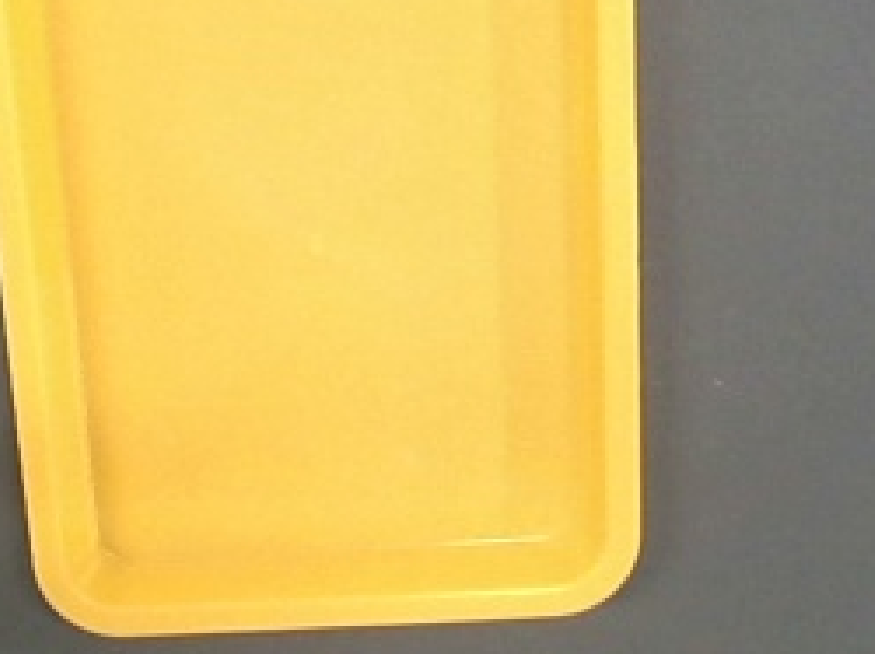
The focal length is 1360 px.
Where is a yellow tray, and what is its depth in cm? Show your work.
Location: (306, 103)
Opposite edges: (1, 256), (634, 213)
Apparent size = sqrt((634 - 1)^2 + (256 - 213)^2) = 634 px
True size: about 26.1 cm
Depth = focal length * true size / apparent size = 1360 * 26.1 / 634 = 56.0 cm
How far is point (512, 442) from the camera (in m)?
0.60
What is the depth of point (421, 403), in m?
0.60
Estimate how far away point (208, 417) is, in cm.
60.6
